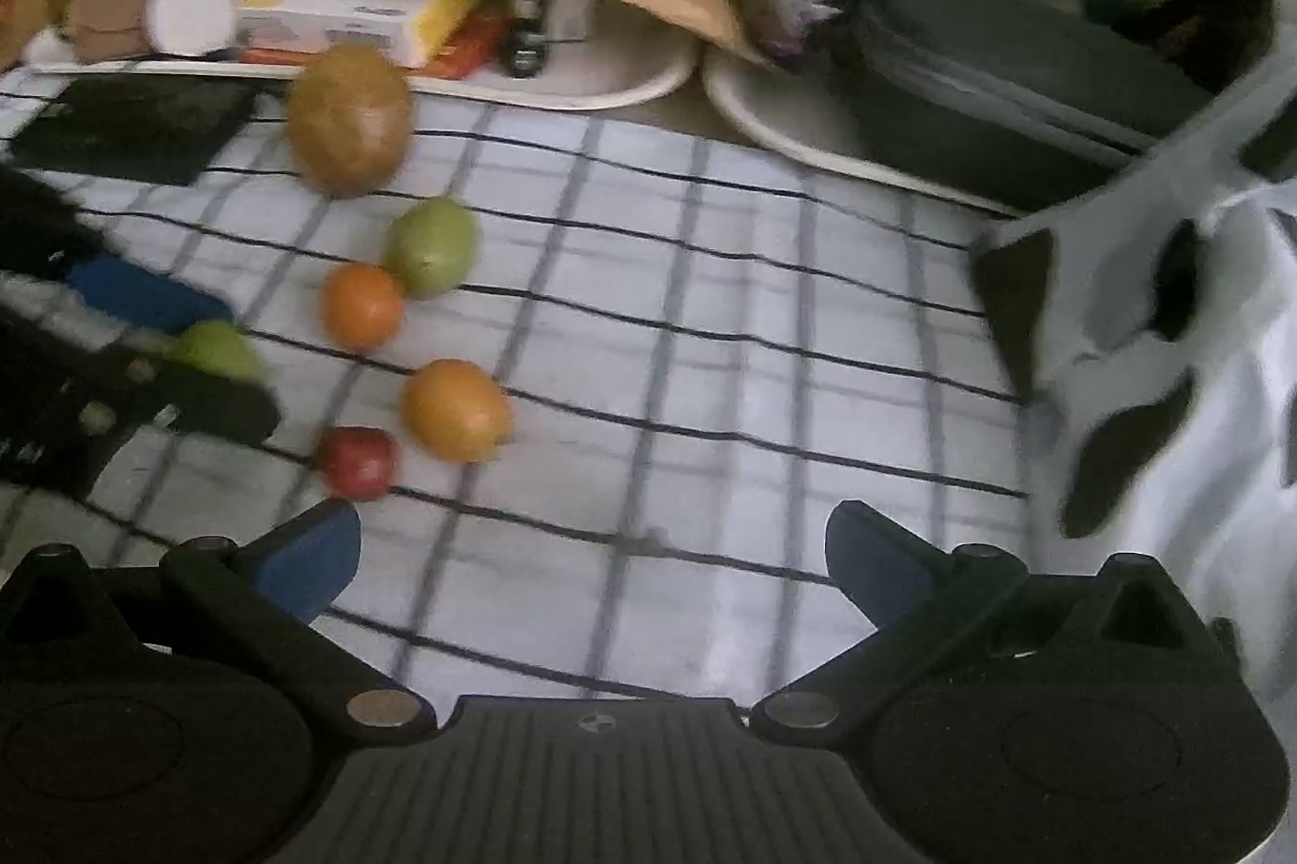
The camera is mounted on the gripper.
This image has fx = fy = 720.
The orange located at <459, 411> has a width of 1.2 in.
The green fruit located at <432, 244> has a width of 1.3 in.
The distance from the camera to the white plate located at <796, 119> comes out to 11.7 in.
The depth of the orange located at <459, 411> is 7.4 in.
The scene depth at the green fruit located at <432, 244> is 8.8 in.
